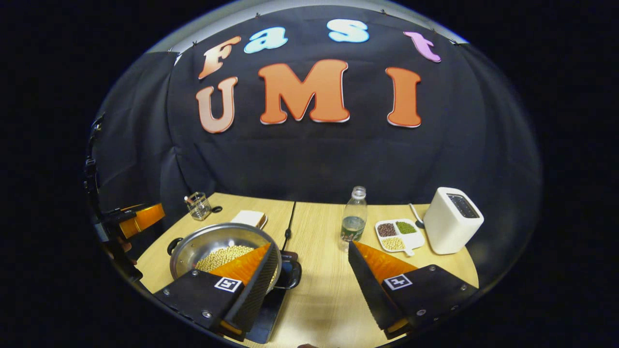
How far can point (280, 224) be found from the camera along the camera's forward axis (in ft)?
1.686

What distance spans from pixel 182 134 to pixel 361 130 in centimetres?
93.2

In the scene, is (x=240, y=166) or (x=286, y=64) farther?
(x=240, y=166)

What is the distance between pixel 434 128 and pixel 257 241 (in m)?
0.770

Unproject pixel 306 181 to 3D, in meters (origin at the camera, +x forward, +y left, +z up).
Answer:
(0.647, 0.017, -0.015)

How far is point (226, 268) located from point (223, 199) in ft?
2.145

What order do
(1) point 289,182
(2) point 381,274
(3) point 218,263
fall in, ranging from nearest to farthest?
(2) point 381,274 → (3) point 218,263 → (1) point 289,182

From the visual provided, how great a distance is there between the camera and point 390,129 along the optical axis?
49.6 cm

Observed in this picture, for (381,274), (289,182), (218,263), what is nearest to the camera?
(381,274)

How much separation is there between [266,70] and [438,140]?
772 mm

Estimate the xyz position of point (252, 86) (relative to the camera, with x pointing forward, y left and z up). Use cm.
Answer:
(48.2, 23.2, 41.4)

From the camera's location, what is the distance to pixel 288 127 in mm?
550

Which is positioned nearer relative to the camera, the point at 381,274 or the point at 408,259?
the point at 381,274

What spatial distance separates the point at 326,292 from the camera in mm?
250

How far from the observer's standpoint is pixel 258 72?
453 mm

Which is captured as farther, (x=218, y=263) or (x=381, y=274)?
(x=218, y=263)

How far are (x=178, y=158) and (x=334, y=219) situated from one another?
99.5 centimetres

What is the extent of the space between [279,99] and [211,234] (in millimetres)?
550

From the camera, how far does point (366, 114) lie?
48.8cm

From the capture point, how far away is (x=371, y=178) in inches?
23.62

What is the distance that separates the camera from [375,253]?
0.345 feet

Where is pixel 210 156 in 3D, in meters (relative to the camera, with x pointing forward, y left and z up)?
(0.664, 0.512, 0.122)

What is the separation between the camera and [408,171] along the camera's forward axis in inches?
21.83
